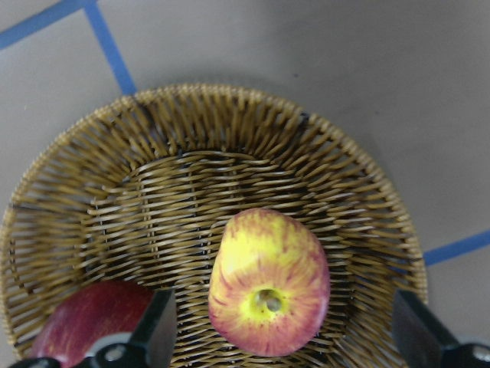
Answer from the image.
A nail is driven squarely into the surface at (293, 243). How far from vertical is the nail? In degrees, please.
approximately 63 degrees
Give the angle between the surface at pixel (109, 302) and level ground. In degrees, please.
approximately 75 degrees
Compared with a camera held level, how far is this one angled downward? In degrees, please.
approximately 82 degrees
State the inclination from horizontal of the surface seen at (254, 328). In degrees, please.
approximately 13 degrees
